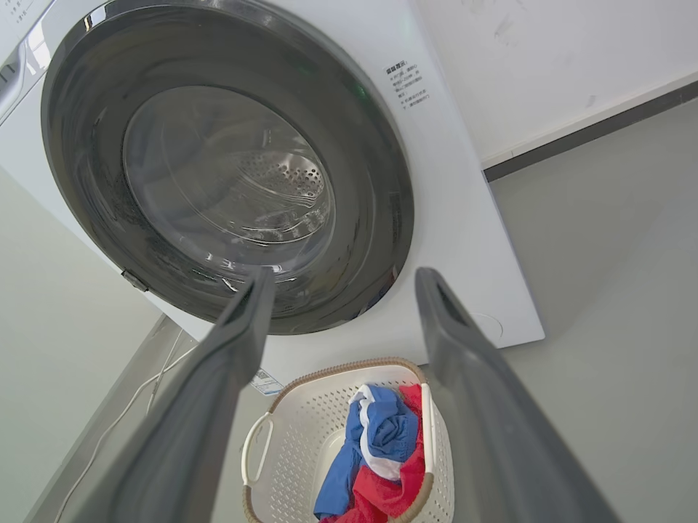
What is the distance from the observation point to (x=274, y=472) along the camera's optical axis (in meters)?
0.586

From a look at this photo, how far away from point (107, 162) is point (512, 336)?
0.668 meters

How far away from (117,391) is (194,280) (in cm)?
95.8

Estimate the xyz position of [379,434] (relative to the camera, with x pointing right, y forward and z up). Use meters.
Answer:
(0.040, 0.482, -0.231)

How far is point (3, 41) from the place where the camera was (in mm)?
397

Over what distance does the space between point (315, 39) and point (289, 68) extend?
0.038 m

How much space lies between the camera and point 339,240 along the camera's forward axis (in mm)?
487

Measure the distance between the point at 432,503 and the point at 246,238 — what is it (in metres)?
0.454

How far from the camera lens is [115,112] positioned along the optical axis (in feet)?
1.372

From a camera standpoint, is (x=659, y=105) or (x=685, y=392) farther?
(x=659, y=105)

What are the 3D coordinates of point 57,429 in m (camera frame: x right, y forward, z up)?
(-0.878, 1.025, -0.508)

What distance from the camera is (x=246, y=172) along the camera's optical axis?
50.6 cm

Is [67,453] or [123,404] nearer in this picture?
[67,453]

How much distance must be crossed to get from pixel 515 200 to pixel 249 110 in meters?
0.760

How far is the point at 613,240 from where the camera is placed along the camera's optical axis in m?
0.706

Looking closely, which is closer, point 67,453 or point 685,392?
point 685,392

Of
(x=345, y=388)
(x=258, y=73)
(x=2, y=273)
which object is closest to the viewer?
(x=258, y=73)

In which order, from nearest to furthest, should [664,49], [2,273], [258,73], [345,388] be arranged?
[258,73] < [345,388] < [664,49] < [2,273]

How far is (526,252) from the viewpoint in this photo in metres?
0.796

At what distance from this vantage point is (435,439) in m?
0.458

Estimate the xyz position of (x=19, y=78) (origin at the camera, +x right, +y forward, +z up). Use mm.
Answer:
(-418, 421, 233)

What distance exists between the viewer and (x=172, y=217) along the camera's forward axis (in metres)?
0.556

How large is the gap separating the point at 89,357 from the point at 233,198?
1.025m
